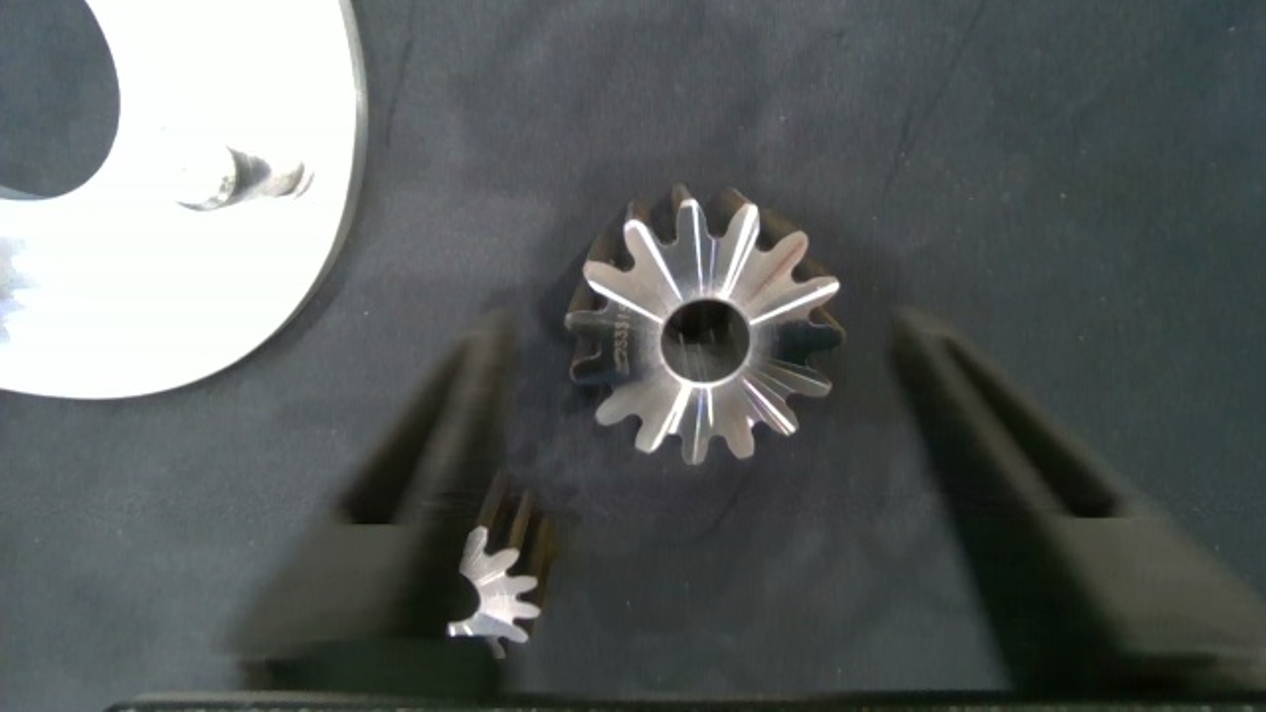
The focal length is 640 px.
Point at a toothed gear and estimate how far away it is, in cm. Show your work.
Position in the image: (748, 327)
Opposite edges: (588, 260), (813, 397)
Span in pixels = sqrt((813 - 588)^2 + (397 - 260)^2) = 263 px
Real span: about 4.7 cm
Distance from the camera = focal length * real span / span in pixels = 640 * 4.7 / 263 = 11.4 cm
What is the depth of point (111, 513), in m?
0.17
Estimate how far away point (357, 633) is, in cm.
6.5
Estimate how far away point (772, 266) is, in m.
0.11
